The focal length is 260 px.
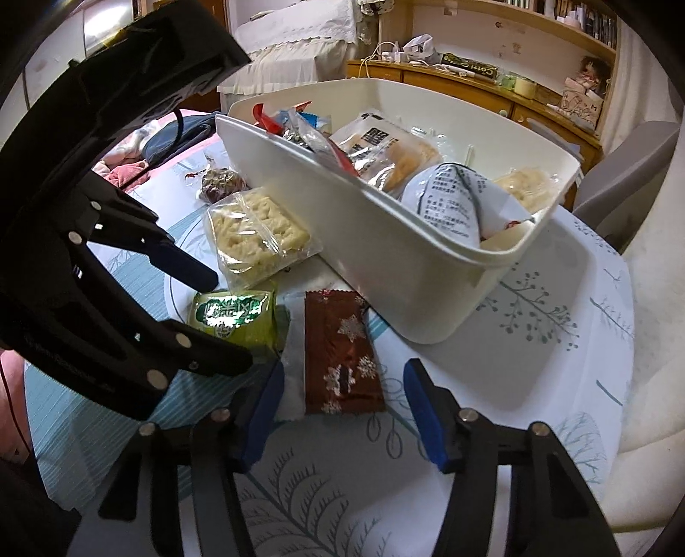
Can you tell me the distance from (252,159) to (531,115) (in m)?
0.952

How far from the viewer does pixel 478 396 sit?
0.432 ft

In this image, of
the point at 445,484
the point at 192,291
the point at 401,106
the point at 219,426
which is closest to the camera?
the point at 219,426

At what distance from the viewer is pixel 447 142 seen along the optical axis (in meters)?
0.275

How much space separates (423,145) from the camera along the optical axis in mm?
172

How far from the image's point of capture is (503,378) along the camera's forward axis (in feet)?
0.448

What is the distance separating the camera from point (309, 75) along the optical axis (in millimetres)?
1023

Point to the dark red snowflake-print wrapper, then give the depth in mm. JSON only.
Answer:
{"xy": [342, 356], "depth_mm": 130}

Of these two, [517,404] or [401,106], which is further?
[401,106]

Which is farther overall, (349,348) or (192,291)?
(192,291)

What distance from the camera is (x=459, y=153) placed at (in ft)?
0.890

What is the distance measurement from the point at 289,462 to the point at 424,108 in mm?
390

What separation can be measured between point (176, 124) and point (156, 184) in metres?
0.808

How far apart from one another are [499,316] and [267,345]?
0.153m

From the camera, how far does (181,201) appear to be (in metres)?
0.258

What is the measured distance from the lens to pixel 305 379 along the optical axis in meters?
0.124

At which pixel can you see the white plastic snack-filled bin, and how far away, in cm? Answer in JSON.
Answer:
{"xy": [385, 253], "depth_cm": 11.3}

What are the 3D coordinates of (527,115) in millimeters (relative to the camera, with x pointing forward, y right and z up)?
(572, 629, 619)

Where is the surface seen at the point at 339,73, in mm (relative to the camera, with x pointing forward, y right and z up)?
(1039, -24, 1197)
